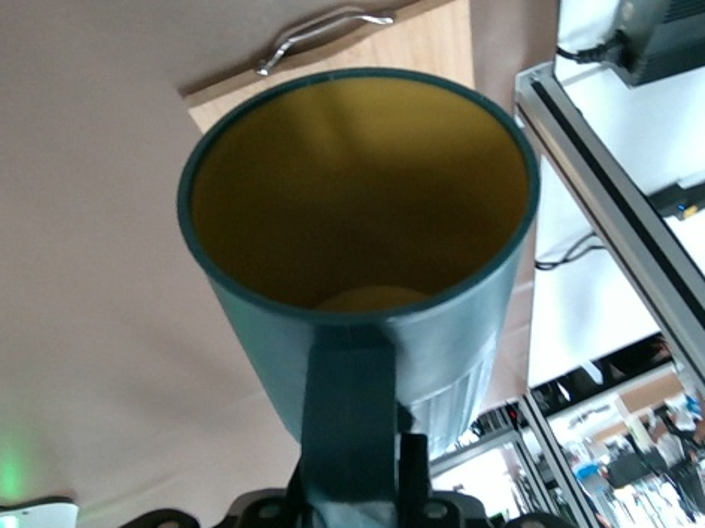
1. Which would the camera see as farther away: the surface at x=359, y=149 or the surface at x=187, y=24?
Farther: the surface at x=187, y=24
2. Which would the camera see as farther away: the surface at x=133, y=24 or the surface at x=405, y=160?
Farther: the surface at x=133, y=24
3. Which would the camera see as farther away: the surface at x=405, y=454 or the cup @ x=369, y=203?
Farther: the cup @ x=369, y=203
